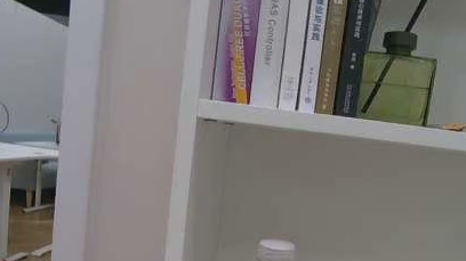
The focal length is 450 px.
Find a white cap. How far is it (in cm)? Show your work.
Pixel: (274, 251)
Edge pixels: (257, 251), (294, 251)
Apparent size = 294 - 257 = 37 px
Physical size: about 3.9 cm
Depth = focal length * physical size / apparent size = 450 * 3.9 / 37 = 47.4 cm
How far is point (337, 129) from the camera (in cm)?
44.1
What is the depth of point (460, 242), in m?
0.70
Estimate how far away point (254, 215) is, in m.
0.70
